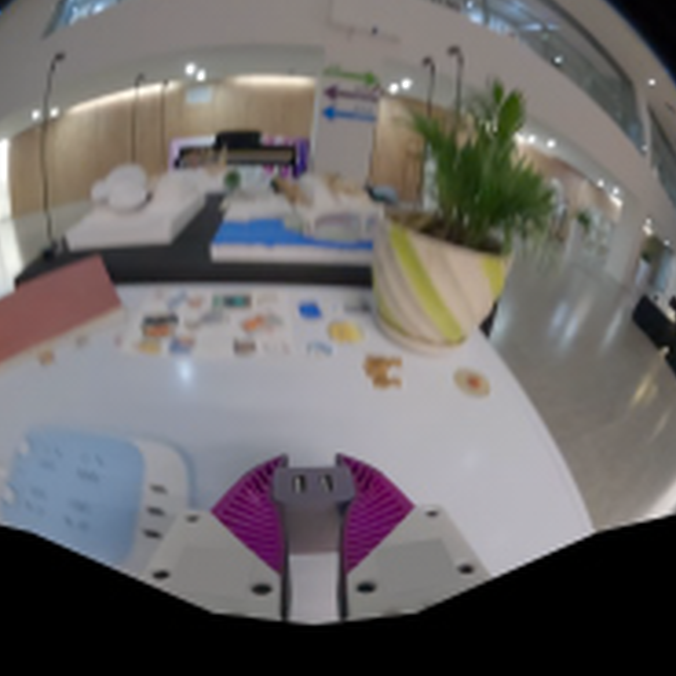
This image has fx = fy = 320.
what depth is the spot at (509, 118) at Approximately 29.8 centimeters
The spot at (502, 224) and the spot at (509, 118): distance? Approximately 17.1 centimeters
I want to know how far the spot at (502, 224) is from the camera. Approximately 30.8 centimeters
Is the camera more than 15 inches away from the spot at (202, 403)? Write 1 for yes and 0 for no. 0
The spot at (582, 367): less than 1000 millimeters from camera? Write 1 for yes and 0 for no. 0
